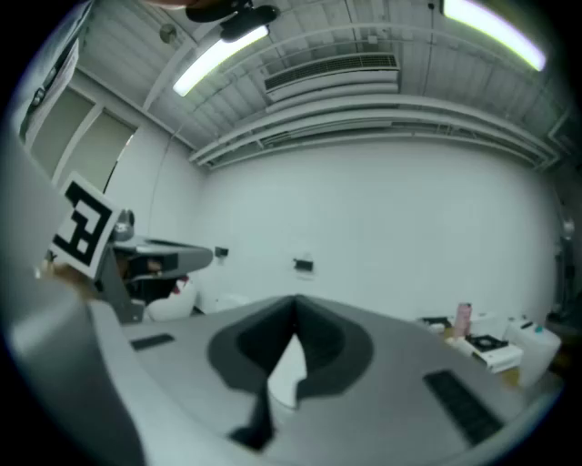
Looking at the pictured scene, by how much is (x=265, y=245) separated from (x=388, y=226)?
1235 millimetres

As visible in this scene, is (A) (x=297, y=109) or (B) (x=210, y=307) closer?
(A) (x=297, y=109)

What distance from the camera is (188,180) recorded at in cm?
215.7

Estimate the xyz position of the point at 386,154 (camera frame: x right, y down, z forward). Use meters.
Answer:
(0.997, -0.808, 1.196)

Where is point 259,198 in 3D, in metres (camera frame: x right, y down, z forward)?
(-0.446, -0.393, 1.707)

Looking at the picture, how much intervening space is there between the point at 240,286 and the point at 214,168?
2.429 meters

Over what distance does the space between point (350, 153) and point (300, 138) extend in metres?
0.691

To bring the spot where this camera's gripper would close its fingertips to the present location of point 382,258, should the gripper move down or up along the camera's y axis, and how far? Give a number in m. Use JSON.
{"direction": "down", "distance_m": 0.187}

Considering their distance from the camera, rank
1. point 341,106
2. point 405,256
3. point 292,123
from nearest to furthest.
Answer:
point 405,256 < point 341,106 < point 292,123

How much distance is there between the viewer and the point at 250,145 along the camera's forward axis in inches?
85.49

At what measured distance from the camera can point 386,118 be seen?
3.485ft

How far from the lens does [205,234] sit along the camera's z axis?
202.5 centimetres

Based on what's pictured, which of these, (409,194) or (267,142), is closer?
(409,194)

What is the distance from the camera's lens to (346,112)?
108.3cm

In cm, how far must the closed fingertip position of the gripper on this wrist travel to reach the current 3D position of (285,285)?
128.3

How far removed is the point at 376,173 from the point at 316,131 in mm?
897

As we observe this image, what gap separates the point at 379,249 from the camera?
3.409ft

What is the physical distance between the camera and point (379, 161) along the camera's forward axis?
121.2 cm

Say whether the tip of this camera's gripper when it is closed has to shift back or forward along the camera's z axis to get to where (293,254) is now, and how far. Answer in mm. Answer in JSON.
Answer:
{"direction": "forward", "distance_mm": 1231}

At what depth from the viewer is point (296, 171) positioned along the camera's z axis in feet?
5.213

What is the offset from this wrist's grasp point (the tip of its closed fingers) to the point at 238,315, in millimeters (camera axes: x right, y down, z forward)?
(-28, 1, -32)

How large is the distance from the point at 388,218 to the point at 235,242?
1.743 metres

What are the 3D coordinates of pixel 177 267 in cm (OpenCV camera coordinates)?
(-10.7, 3.5, 10.1)

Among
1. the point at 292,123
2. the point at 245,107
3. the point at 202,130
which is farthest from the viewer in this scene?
the point at 202,130

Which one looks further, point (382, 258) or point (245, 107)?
point (245, 107)

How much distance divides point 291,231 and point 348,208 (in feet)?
2.004

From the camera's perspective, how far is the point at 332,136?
1.414m
